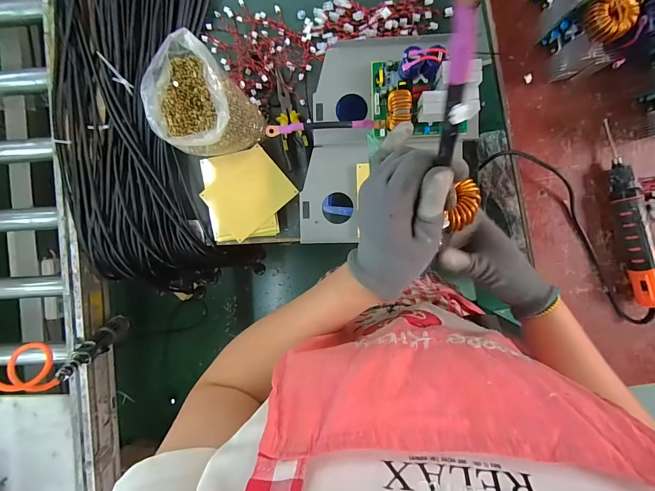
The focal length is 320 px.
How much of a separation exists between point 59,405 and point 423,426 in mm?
847

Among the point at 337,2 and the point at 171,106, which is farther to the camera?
the point at 337,2

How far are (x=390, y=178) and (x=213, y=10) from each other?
2.082 feet

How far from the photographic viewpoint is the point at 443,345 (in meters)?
0.247

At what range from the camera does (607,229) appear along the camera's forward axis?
0.547 meters

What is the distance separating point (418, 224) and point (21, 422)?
0.957 metres

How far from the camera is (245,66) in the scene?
625mm

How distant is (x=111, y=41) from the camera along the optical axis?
64.2 centimetres

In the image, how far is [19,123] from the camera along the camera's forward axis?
0.900m

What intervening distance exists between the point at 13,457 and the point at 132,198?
2.064ft

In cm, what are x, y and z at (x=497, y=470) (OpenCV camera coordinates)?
(9.4, 12.5, 17.9)

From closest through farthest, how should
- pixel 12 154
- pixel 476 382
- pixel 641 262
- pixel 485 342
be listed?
pixel 476 382, pixel 485 342, pixel 641 262, pixel 12 154

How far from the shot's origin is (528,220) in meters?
0.559

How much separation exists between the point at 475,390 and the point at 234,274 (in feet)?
4.236

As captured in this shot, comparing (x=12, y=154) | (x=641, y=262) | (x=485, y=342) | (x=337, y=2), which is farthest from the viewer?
(x=12, y=154)

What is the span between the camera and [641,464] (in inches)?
6.82

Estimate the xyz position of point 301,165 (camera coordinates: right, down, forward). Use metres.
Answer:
(-0.052, -0.161, 0.648)

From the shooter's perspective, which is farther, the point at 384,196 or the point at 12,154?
the point at 12,154

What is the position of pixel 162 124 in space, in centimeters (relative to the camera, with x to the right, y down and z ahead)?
(-27.3, -20.0, 53.6)

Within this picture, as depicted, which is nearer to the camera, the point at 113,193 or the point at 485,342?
the point at 485,342

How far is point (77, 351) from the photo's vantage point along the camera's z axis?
2.048ft

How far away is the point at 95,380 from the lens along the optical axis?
0.693m

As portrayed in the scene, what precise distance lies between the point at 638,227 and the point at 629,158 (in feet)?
0.392
